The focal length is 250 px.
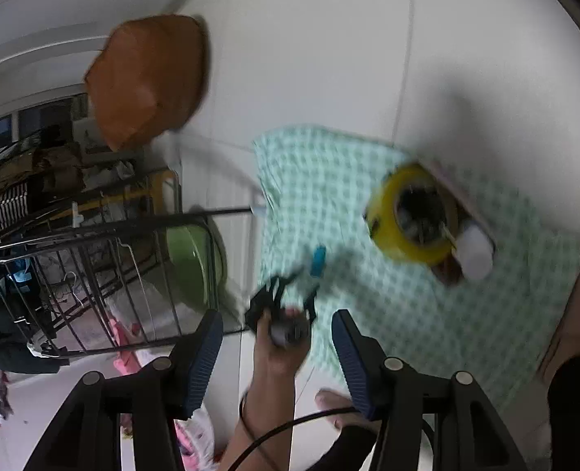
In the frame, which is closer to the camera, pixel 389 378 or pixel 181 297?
pixel 389 378

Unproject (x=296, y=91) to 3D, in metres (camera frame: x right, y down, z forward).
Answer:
(0.019, -0.316, 0.489)

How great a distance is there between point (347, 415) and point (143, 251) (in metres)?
1.059

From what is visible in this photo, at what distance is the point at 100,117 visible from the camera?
0.627 meters

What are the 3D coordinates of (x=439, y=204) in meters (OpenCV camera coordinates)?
(0.181, -0.040, 0.265)

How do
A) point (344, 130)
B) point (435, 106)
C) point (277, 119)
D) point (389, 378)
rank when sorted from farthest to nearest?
point (277, 119), point (344, 130), point (435, 106), point (389, 378)

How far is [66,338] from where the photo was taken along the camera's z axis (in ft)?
1.920

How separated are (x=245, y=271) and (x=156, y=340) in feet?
1.213

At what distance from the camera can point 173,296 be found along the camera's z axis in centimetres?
84.7

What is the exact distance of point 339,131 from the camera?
0.447 metres

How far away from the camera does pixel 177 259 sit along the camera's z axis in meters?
1.008

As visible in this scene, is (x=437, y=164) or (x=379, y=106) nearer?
(x=437, y=164)

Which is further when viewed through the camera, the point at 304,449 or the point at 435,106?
the point at 304,449

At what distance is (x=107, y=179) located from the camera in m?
1.249

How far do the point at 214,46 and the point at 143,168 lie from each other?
3.381ft

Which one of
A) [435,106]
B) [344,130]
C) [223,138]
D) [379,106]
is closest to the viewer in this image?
[435,106]

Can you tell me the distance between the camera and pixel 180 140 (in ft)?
3.057

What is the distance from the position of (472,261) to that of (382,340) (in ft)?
1.070

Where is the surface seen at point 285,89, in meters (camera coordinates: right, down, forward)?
(-0.006, -0.335, 0.507)

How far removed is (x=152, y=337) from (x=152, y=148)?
1.045 metres

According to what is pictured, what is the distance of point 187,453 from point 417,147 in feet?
6.915

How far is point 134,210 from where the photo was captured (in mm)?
1090

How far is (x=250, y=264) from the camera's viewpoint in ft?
2.550
